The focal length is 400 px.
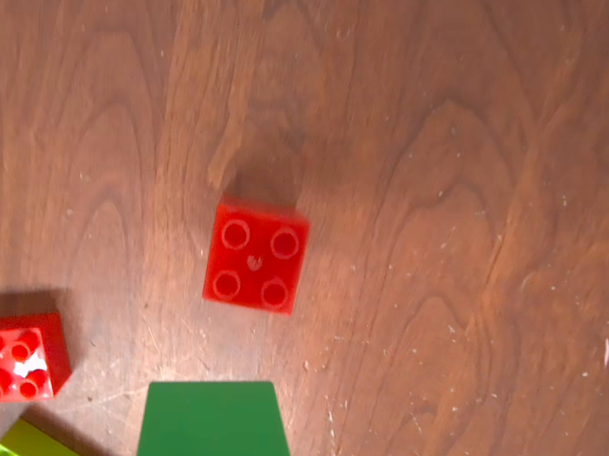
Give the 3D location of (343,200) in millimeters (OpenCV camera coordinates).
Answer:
(14, -10, 179)

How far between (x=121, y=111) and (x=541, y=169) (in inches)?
6.87

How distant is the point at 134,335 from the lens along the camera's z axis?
0.557ft

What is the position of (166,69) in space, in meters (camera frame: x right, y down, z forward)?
(-0.056, -0.059, 0.158)

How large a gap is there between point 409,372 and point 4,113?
0.681 feet

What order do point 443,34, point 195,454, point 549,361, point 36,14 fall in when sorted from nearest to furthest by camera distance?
point 195,454, point 36,14, point 443,34, point 549,361

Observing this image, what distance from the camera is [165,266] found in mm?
168

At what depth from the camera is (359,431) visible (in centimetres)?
19.7

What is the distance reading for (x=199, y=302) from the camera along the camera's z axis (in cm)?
17.3

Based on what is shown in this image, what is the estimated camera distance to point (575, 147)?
0.194 m

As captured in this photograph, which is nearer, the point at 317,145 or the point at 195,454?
the point at 195,454

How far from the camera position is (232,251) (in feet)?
0.446

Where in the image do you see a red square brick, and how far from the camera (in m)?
[256,255], 0.138 m

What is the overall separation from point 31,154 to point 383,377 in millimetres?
182

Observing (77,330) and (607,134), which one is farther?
(607,134)

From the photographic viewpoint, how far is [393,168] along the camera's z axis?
0.595ft

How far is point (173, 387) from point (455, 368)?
0.499 ft

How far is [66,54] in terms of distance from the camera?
0.490 feet
